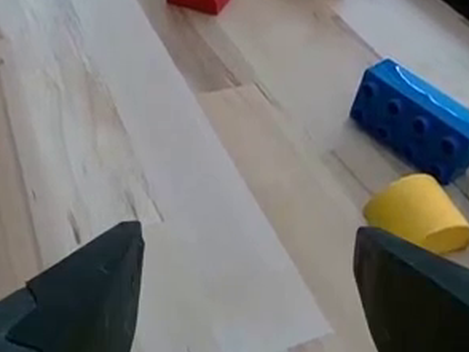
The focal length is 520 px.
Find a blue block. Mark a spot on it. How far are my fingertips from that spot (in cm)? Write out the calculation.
Where the fingertips would meet: at (254, 247), depth ~ 10.9 cm
Blue block: at (436, 132), depth ~ 24.6 cm
Forward = object depth - fingertip depth = 24.6 - 10.9 = 13.7 cm
Right of the fingertips ~ 10.0 cm
Down from the fingertips ~ -3.1 cm
Distance = sqrt(forward**2 + right**2 + down**2) = sqrt(13.7**2 + 10.0**2 + (-3.1)**2) = 17.2 cm
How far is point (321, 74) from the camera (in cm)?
31.4
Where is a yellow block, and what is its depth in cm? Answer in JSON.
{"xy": [413, 211], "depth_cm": 22.0}
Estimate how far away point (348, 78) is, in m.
0.314
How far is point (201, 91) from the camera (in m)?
0.293
